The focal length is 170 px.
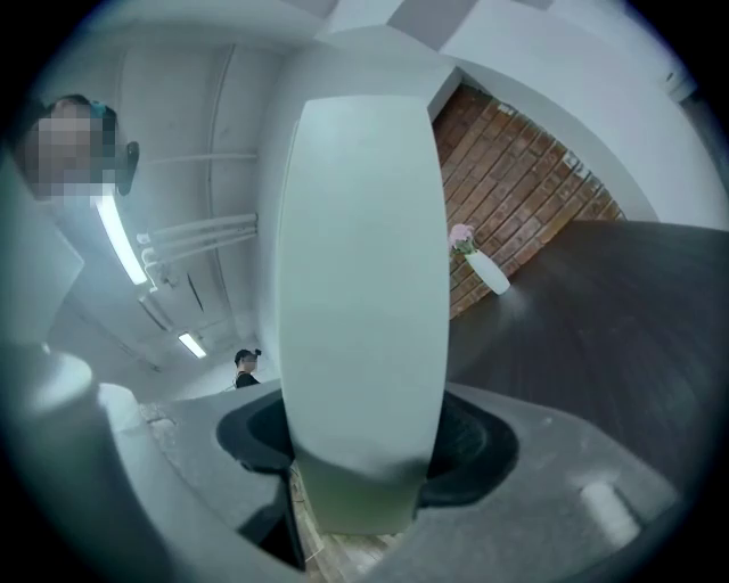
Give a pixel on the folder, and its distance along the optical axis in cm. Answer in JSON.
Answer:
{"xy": [361, 296], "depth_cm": 6.2}

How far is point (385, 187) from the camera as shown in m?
0.06

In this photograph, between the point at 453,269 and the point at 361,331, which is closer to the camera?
the point at 361,331

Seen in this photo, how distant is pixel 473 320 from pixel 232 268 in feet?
10.17

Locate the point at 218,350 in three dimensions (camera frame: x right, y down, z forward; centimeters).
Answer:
(-382.4, 153.8, 356.5)

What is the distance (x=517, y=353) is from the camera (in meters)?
0.25

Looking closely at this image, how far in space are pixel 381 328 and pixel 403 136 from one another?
0.09m

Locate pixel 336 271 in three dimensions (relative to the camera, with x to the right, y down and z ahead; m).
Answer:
(-0.010, -0.007, 0.062)

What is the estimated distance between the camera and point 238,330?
12.045 ft

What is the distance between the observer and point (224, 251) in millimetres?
2029

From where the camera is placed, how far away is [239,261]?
92.67 inches

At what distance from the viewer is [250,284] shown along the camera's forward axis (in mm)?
2842

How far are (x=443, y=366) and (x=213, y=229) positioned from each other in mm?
2419

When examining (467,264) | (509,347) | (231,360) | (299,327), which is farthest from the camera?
(231,360)

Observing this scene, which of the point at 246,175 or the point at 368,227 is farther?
the point at 246,175

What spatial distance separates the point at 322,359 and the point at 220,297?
12.293ft

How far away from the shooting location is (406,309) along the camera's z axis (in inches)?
2.47

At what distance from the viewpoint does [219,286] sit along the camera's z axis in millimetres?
2481
